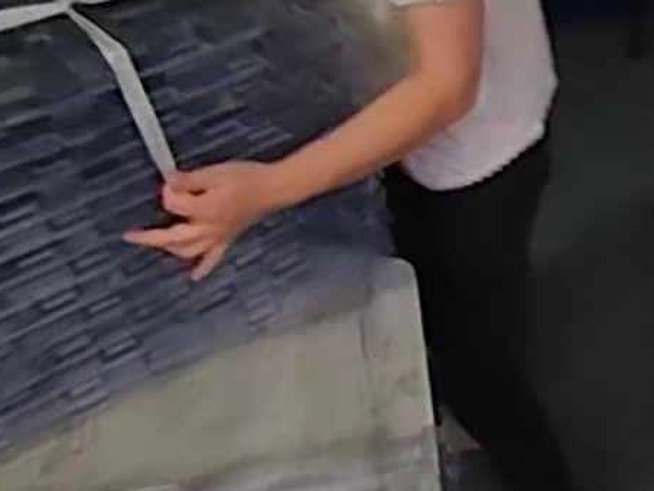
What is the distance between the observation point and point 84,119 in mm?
945

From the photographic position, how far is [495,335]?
1420 mm

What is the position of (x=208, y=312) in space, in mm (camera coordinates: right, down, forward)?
(-116, 71, 1087)

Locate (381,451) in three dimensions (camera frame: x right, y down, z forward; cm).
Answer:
(4.9, 18.7, 92.1)

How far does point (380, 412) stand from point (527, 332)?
0.521m

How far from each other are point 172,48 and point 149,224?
158 millimetres

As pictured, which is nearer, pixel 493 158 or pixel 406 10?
pixel 406 10

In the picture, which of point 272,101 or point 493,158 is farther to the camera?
point 493,158

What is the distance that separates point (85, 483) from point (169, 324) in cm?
17.7

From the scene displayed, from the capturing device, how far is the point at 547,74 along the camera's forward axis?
48.13 inches

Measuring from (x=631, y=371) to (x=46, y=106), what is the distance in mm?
982

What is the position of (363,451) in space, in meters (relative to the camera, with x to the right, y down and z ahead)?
(0.033, 0.189, 0.934)

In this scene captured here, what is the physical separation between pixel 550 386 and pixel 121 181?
746mm

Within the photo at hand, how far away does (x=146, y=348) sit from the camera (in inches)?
42.10

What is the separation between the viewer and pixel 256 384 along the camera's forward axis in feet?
3.450

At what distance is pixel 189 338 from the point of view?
1.092 meters

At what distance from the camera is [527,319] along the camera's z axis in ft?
4.755

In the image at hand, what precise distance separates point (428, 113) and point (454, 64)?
55 mm

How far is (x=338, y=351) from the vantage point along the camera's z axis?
1.066 meters

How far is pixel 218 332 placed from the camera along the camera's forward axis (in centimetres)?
110.3
